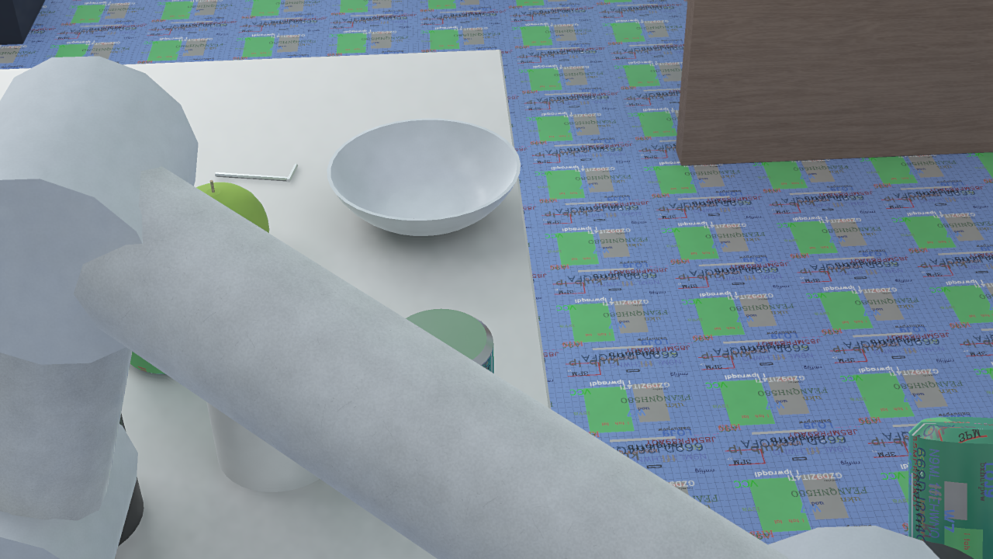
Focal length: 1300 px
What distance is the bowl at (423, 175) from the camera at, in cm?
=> Its depth is about 115.3 cm.
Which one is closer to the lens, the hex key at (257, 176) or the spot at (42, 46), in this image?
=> The hex key at (257, 176) is in front.
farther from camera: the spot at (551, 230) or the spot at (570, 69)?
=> I'd go with the spot at (570, 69).
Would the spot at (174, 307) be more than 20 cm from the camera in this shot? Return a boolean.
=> true
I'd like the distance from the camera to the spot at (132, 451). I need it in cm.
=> The spot at (132, 451) sits about 66.1 cm away.
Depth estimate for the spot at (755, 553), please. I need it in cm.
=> Close to 42.8 cm.
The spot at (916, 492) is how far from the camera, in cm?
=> Depth: 65.3 cm.
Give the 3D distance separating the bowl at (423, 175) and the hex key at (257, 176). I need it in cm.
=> Approximately 14.8 cm.
